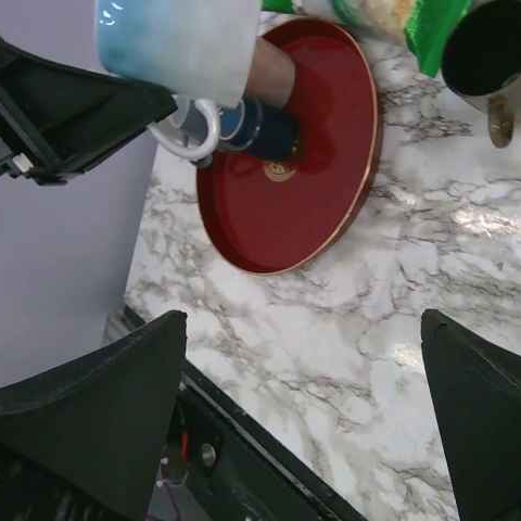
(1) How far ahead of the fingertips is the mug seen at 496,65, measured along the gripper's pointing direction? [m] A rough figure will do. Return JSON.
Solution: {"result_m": 0.25}
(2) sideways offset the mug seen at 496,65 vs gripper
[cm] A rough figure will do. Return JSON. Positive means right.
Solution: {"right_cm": 15}
